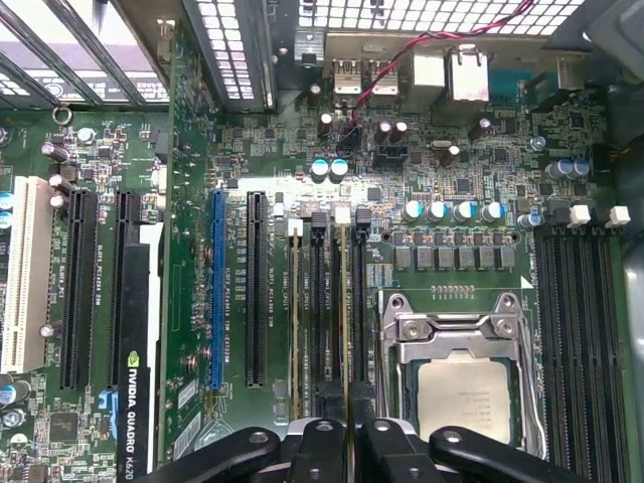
What's the camera's distance to the spot at (337, 410)? Answer: About 0.14 m.
Distance between the spot at (218, 324) and the spot at (30, 257) please Answer: About 0.09 m.
Camera distance of the spot at (348, 386)? Answer: About 0.15 m.
By what amount is the spot at (457, 120) deeper than the spot at (372, 422)? Answer: About 0.08 m.
What's the depth to the spot at (30, 257)? Answer: About 0.17 m.
Checking: how far is the spot at (218, 324) from my camera right now? Answer: About 0.18 m.
